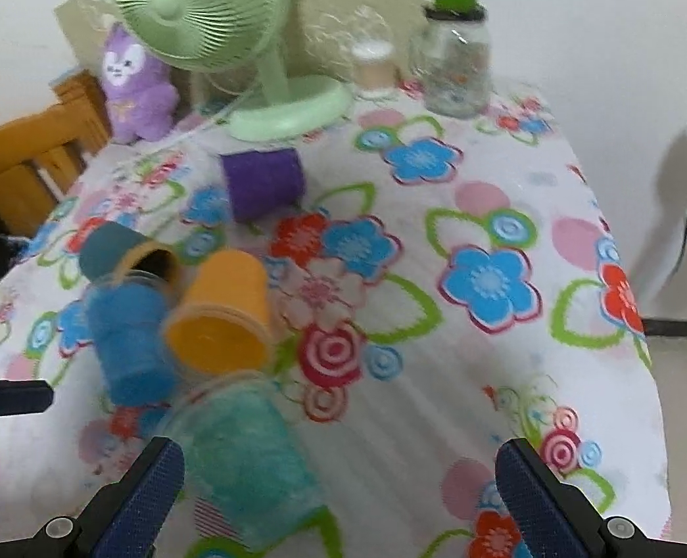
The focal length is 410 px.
the dark teal cup at column 124, row 258 distance to camera: 29.7 centimeters
camera-to-wooden chair at column 33, row 157 distance: 66.7 centimeters
the green desk fan at column 210, row 12 z distance from camera: 31.7 centimeters
spatial distance the dark teal cup at column 124, row 258 to the yellow cup at column 224, row 313: 13.4 centimeters
range the purple cup at column 263, row 183 to the teal-green cup at column 252, row 472: 25.0 centimeters
deeper object, the small container at column 373, row 64 vs the blue cup at column 128, row 340: the small container
